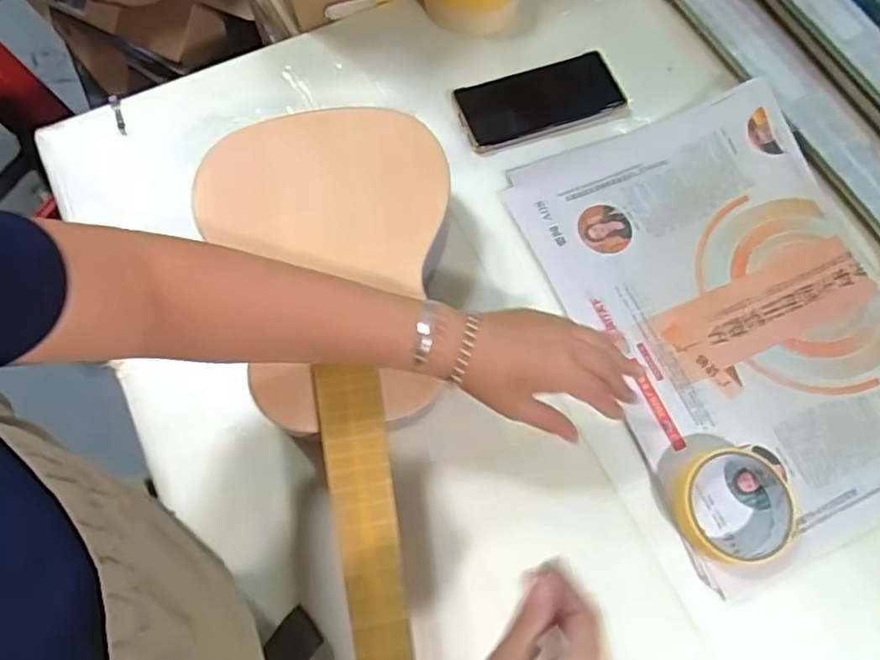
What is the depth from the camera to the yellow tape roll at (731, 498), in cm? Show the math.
Edges: (668, 507), (795, 507)
Actual span parallel to the image plane ~ 9.8 cm
Apparent span = 795 - 668 = 127 px
Focal length ~ 610 px
Distance from the camera = focal length * actual span / apparent span = 610 * 9.8 / 127 = 47.1 cm
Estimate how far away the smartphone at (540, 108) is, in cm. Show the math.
Edges: (462, 122), (615, 80)
Actual span parallel to the image plane ~ 15.8 cm
Apparent span = sqrt((615 - 462)**2 + (122 - 80)**2) = 159 px
Distance from the camera = focal length * actual span / apparent span = 610 * 15.8 / 159 = 60.6 cm
